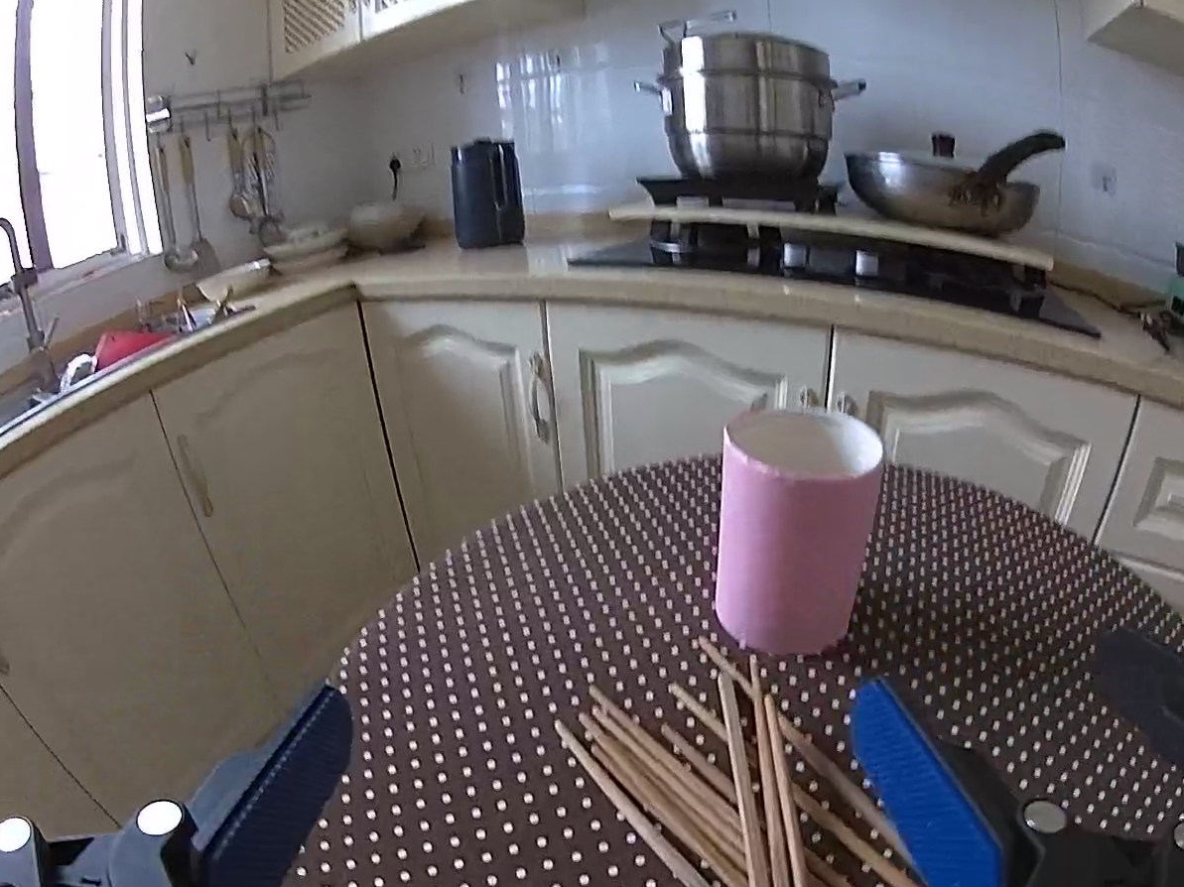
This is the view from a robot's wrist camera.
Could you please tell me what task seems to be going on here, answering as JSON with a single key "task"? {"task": "picking up the thin wooden sticks, probably to put them in the pink container"}
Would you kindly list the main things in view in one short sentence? I can see a pink cylindrical container, thin wooden sticks, a polka-dot table covering, a stove with a steel pot and a pan, a dark jug, hanging utensils, some dishes and cream cabinets.
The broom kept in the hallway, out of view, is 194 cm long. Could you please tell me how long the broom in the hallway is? 194 cm
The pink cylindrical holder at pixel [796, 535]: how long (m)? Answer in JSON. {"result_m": 0.129}
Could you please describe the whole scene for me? This is a kitchen with cream cabinets, a light tiled wall and a bright window on the left. In front is a rounded table with a dark polka-dot covering, holding a pink container and a loose pile of thin wooden sticks between two blue gripper fingers. Behind it, cookware sits on and around a black stove on the counter.
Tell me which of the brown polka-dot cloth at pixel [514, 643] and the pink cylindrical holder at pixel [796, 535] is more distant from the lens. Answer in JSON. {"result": "brown polka-dot cloth"}
